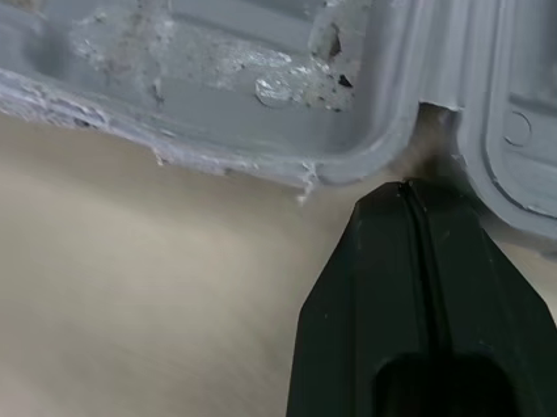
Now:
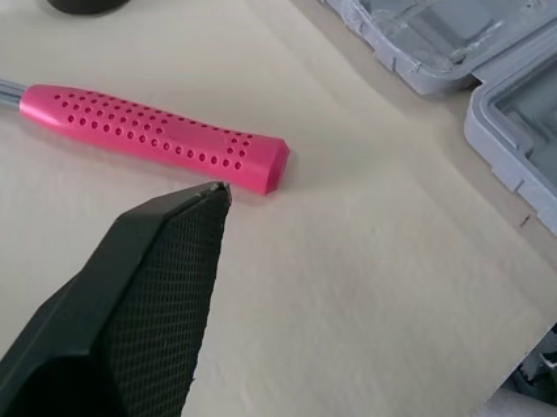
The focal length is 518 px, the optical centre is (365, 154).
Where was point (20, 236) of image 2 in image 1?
out of view
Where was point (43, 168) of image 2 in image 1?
out of view
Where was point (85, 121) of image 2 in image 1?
out of view
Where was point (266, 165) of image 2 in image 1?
out of view
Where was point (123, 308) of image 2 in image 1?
on the gripper
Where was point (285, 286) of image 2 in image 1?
out of view
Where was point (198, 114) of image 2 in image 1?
out of view
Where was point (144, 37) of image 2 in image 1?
out of view
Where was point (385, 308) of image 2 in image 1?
out of view
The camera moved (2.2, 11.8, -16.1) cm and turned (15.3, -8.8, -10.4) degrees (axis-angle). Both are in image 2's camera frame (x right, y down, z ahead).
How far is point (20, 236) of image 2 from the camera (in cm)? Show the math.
In image 1: out of view, so can't triangulate
Depth ~ 18.1 cm
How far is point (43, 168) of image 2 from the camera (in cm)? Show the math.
In image 1: out of view, so can't triangulate
Depth ~ 19.6 cm
